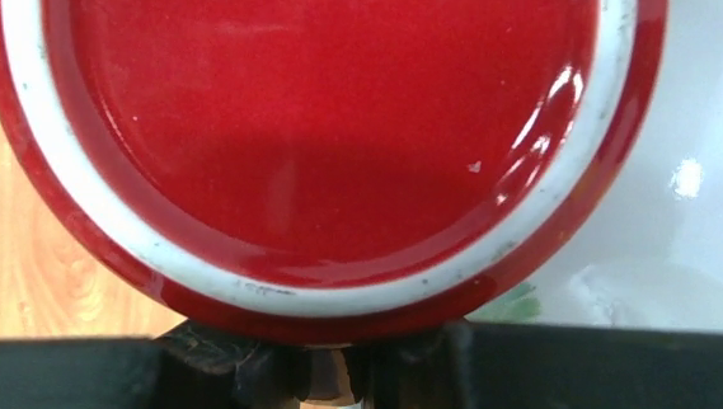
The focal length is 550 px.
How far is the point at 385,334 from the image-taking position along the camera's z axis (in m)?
0.08

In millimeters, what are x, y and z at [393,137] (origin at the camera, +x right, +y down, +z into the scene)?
(4, -9, 72)

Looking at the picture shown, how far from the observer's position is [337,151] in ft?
0.23

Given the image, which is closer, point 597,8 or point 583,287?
point 597,8

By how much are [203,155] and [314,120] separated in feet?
0.05

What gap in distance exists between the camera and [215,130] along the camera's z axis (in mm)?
69

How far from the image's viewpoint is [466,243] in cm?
7.2

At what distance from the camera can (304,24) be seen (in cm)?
6.9

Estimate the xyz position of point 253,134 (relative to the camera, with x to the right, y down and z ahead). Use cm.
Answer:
(-1.4, -0.9, 7.0)

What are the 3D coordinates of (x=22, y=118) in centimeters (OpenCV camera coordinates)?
(-3.9, -1.0, 6.0)

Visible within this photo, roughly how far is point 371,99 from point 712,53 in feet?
0.38

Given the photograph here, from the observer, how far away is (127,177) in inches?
2.59

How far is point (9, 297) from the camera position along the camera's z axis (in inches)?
7.14

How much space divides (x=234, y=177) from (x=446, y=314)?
0.03m

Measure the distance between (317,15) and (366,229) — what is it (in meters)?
0.03

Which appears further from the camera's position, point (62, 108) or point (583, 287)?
point (583, 287)

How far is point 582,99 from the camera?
2.72 inches

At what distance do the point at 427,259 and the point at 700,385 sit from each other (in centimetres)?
4.0

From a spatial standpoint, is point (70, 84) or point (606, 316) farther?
point (606, 316)

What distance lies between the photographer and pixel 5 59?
5.9 centimetres

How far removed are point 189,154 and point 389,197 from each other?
27mm
